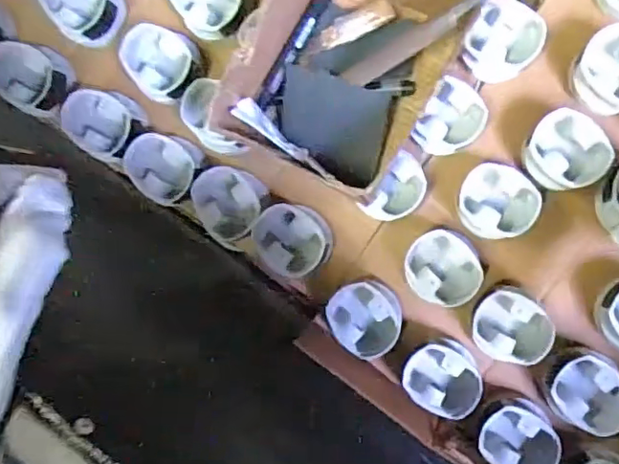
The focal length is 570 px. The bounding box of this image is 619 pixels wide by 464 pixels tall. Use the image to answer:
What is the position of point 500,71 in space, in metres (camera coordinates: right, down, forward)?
(0.191, -0.160, 0.566)

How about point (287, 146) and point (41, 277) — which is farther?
point (287, 146)

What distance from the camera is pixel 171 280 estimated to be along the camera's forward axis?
0.526 metres

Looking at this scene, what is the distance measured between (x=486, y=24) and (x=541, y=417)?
15.65 inches

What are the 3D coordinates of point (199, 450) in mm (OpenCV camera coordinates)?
(-88, 175, 458)

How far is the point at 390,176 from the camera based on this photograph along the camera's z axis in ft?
1.893

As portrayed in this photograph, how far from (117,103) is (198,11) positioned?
13.1cm

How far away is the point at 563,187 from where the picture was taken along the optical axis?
55.2 centimetres

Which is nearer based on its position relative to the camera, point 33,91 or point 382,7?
point 382,7

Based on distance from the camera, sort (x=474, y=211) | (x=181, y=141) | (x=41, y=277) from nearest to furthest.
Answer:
(x=41, y=277)
(x=474, y=211)
(x=181, y=141)

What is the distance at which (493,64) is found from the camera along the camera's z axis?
565mm

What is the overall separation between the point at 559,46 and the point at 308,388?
1.434ft

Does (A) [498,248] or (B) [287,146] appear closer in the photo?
(B) [287,146]

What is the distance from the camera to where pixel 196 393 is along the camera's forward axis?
1.569ft

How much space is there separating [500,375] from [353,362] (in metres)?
0.155

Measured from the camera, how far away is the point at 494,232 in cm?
56.3

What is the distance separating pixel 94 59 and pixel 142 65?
0.143 m

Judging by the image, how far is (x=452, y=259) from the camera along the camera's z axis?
1.889ft

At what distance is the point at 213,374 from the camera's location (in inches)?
19.76

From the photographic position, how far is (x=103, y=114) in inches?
24.96

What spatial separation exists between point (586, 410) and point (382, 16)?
1.397ft

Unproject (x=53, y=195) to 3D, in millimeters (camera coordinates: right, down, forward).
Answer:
(-117, -16, 267)

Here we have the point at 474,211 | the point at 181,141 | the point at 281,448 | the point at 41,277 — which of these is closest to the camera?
the point at 41,277
